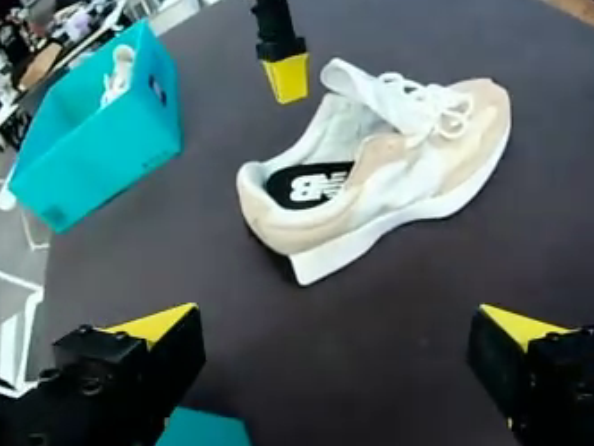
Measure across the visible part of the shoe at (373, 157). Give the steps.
Physical span ≈ 21.1 cm
Edges: (277, 254), (444, 86)
Span in the image = sqrt((444 - 277)^2 + (254 - 86)^2) = 237 px
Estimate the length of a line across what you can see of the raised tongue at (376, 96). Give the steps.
Physical span ≈ 9.3 cm
Edges: (324, 66), (422, 124)
Span in the image = sqrt((422 - 324)^2 + (124 - 66)^2) = 114 px
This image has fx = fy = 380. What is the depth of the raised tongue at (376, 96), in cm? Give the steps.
Depth = focal length * physical span / span in the image = 380 * 9.3 / 114 = 31.0 cm
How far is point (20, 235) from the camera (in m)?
2.125
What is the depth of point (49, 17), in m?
4.235
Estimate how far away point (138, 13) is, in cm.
221.6
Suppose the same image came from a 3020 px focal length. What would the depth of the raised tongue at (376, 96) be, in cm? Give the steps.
Depth = focal length * physical span / span in the image = 3020 * 9.3 / 114 = 246.4 cm
